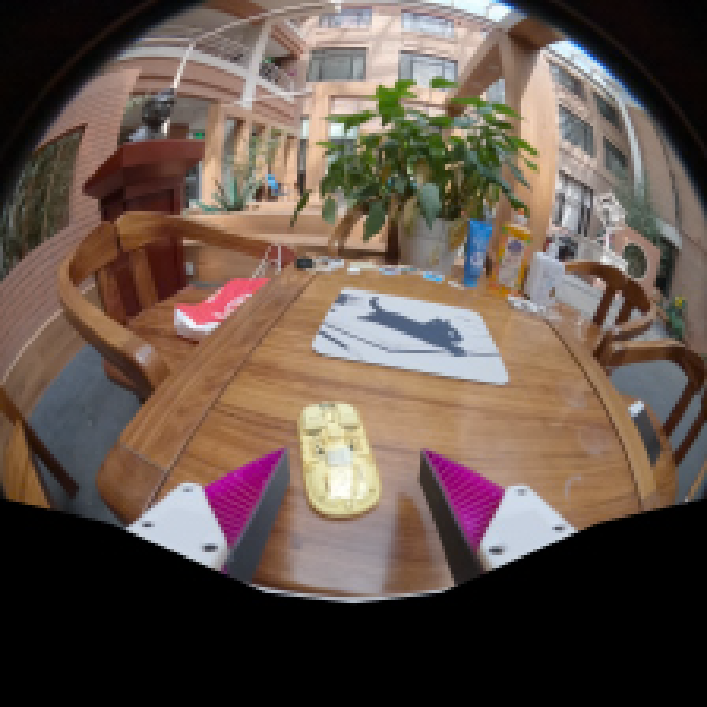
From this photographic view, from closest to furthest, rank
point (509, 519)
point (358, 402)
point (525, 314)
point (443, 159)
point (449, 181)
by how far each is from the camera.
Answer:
point (509, 519) → point (358, 402) → point (525, 314) → point (443, 159) → point (449, 181)

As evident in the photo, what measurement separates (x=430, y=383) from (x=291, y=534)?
220mm

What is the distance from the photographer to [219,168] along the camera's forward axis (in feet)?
13.05

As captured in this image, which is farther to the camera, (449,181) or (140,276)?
(449,181)

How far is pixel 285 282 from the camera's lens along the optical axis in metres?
0.51

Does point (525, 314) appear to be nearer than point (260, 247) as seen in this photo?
Yes

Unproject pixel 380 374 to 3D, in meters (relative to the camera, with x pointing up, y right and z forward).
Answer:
(-0.024, 0.030, 0.315)

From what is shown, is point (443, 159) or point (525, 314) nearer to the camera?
point (525, 314)

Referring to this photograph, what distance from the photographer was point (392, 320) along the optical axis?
0.42m

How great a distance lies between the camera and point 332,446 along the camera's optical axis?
0.699 ft

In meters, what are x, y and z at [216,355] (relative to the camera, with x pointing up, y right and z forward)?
(-0.003, -0.170, 0.312)

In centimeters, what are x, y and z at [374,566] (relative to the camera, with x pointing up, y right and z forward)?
(-14.4, 1.3, 14.3)

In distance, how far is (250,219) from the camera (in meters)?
1.97

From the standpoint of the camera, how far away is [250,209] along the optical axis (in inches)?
106.68

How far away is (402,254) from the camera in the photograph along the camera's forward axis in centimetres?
106.0

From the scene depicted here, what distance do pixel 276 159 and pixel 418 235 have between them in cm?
641.0

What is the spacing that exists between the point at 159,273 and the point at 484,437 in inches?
68.85

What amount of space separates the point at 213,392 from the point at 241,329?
0.12 metres

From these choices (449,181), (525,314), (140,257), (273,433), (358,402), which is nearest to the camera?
(273,433)

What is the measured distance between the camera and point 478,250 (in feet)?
1.82

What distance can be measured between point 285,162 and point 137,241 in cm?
685.2

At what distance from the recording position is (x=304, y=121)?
5.25 m

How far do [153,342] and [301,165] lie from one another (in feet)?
23.42
